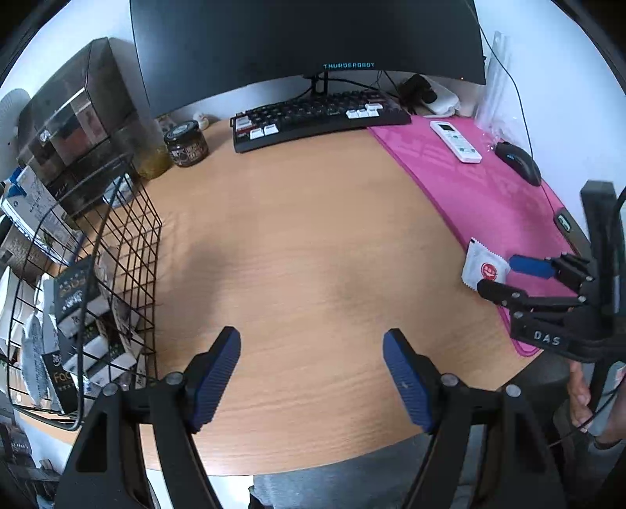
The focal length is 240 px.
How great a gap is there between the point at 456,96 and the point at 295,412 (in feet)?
1.922

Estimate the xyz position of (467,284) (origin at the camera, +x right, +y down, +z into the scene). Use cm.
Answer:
(15.6, 2.0, 20.3)

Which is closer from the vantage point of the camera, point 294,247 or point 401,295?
point 401,295

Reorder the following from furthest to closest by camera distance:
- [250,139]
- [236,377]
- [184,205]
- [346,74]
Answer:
[346,74] → [250,139] → [184,205] → [236,377]

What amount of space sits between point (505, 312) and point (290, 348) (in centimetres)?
22.3

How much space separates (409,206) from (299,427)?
0.261 m

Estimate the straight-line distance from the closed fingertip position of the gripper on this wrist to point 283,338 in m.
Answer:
0.081

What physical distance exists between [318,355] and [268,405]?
61mm

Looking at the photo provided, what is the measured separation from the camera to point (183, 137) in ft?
0.988

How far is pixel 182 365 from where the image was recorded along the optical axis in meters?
0.192

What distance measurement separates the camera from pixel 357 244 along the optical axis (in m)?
0.244

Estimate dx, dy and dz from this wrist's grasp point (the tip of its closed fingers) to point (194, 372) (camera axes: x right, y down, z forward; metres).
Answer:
(-0.042, 0.004, -0.057)

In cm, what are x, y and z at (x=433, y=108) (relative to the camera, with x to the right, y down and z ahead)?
(25.7, -32.8, 37.7)

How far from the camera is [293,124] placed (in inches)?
13.39

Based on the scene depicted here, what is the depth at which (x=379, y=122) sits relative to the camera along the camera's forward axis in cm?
34.8

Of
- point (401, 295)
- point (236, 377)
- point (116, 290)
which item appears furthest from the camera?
point (116, 290)

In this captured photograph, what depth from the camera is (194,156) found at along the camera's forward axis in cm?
33.5

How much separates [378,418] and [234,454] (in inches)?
4.94

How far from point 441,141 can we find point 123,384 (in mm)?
545

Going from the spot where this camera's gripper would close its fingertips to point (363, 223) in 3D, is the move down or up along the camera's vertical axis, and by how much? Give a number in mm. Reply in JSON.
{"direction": "up", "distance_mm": 80}

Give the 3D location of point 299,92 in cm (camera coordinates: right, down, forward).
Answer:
(-2.4, -36.8, 41.7)

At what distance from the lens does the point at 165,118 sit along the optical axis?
1.150 feet

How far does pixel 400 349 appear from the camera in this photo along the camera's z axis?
92 millimetres

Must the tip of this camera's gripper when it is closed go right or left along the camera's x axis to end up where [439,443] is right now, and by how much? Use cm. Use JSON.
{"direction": "right", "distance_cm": 3.5}

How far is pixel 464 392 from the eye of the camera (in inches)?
2.40

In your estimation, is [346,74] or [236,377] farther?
[346,74]
